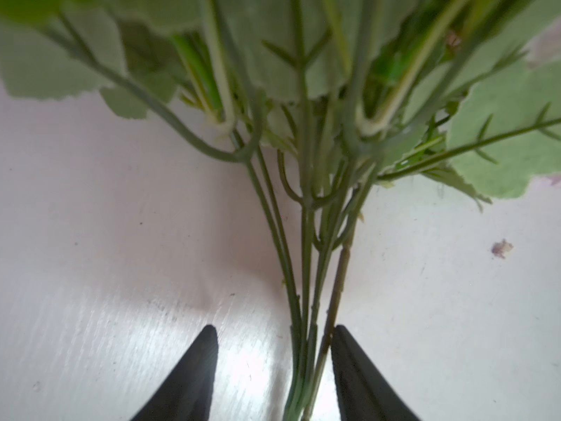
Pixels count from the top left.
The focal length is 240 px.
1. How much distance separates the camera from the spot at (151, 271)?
0.102 m
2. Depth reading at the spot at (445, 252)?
0.125 m
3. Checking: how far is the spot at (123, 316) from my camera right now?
0.102 m
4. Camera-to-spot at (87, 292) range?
0.098 m
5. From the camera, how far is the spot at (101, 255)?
0.098 m
